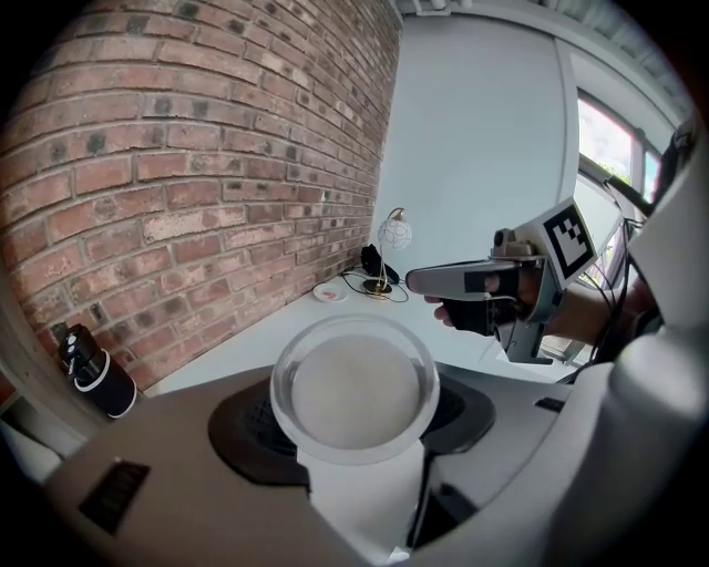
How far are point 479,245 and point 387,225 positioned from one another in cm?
65.0

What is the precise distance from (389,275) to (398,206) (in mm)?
437

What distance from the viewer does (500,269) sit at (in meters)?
0.11

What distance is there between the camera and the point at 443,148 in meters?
0.73

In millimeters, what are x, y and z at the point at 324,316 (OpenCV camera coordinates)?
(-108, 130, 599)

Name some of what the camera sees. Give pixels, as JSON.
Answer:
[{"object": "cup", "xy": [356, 388]}]

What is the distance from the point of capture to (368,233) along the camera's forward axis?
1084 mm

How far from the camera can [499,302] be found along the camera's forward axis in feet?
0.49

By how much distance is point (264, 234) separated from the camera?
43.1cm

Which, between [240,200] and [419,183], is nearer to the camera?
[240,200]

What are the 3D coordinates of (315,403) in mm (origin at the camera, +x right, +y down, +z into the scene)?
(-19, 62, 73)

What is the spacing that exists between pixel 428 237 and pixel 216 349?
1.11 m

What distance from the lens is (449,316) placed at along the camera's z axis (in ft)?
0.58

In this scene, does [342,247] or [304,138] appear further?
[342,247]

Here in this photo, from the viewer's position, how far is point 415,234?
97.4cm

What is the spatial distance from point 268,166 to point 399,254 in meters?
0.88

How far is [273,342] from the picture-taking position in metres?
0.45

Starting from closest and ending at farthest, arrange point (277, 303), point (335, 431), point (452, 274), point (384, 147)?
1. point (335, 431)
2. point (452, 274)
3. point (277, 303)
4. point (384, 147)
